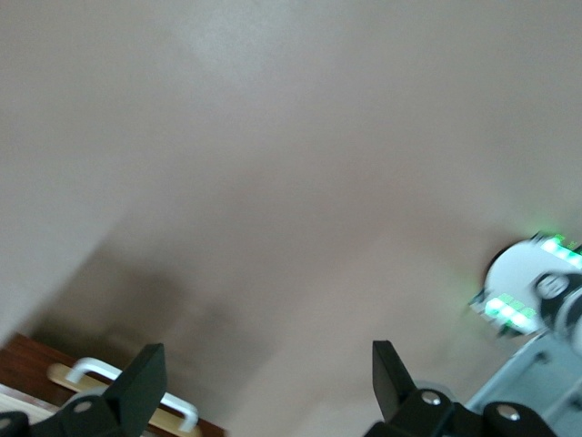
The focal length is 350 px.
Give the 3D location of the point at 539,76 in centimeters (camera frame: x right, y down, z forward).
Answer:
(41.2, -23.9, 58.2)

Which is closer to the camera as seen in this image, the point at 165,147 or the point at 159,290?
the point at 165,147

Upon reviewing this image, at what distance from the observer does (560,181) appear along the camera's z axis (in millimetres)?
658

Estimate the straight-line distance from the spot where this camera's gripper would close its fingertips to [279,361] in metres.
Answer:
0.528

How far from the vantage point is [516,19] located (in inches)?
21.42

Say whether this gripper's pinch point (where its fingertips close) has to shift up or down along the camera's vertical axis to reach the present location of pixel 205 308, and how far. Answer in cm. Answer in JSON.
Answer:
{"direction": "down", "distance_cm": 8.7}

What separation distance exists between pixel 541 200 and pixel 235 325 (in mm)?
614

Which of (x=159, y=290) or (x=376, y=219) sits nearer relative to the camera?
(x=159, y=290)

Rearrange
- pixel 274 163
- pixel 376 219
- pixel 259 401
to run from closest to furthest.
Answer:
pixel 274 163 → pixel 376 219 → pixel 259 401

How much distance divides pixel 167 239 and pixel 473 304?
0.598 m

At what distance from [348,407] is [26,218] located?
66.7cm

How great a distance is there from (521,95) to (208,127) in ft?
1.696

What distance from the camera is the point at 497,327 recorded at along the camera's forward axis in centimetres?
74.1

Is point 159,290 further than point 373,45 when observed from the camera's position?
Yes

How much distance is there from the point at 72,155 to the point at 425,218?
55.9cm

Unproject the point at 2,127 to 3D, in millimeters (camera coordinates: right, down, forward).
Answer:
(-373, -119, 447)

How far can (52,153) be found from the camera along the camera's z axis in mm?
468

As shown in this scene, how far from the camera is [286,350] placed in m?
0.646

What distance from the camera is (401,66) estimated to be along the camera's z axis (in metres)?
0.530

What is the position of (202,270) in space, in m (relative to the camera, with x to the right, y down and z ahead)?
(-0.146, 0.082, 0.564)

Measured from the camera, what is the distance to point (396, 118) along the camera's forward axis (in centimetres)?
55.4

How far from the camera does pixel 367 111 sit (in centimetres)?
54.1

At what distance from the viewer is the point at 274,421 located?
0.694 m

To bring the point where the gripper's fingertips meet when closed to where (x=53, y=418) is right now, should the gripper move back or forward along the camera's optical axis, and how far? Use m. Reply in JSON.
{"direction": "back", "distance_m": 0.058}

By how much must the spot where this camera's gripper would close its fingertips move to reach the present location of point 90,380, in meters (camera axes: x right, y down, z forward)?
(-0.239, 0.138, 0.266)

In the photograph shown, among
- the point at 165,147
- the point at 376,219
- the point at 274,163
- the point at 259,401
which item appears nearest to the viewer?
the point at 165,147

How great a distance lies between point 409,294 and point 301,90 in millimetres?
419
